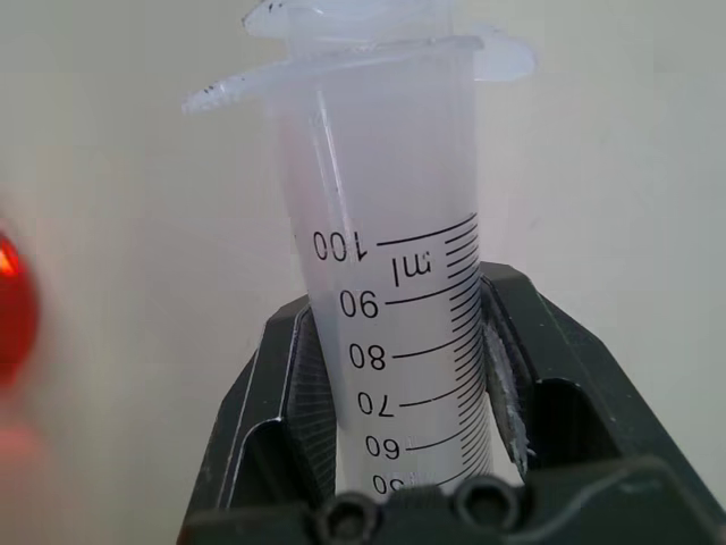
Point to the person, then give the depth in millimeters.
There isn't a person in this view.
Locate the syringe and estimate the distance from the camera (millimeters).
(398, 285), 71 millimeters
